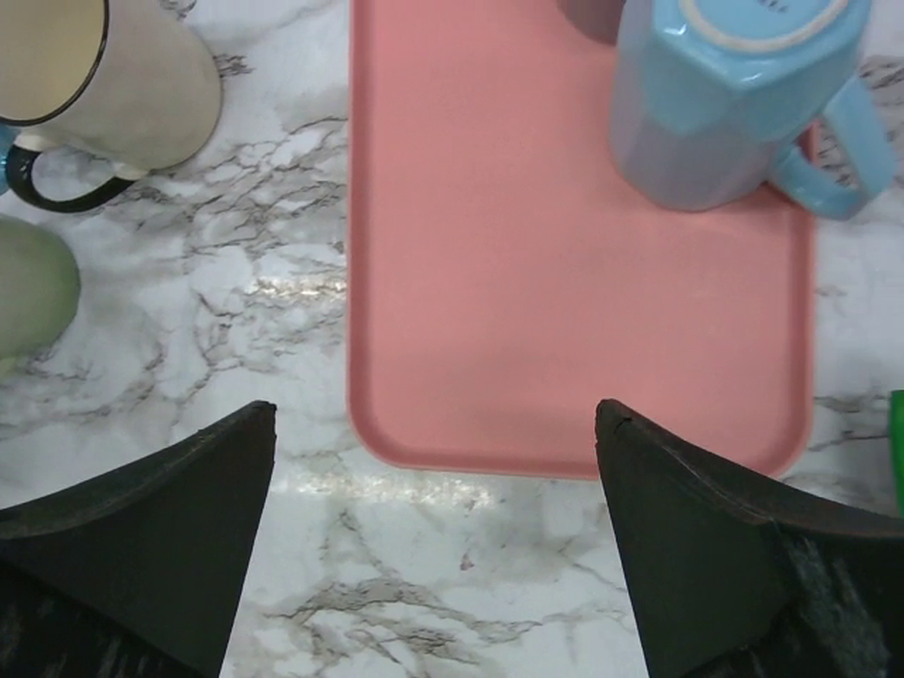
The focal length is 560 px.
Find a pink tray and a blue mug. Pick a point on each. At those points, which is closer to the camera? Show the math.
Pink tray: at (565, 325), depth ≈ 27.8 cm
Blue mug: at (728, 99), depth ≈ 16.4 cm
Comparison: 16.4 < 27.8
Closer: blue mug
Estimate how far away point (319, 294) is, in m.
0.309
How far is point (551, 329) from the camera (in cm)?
27.9
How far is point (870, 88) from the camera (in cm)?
24.8
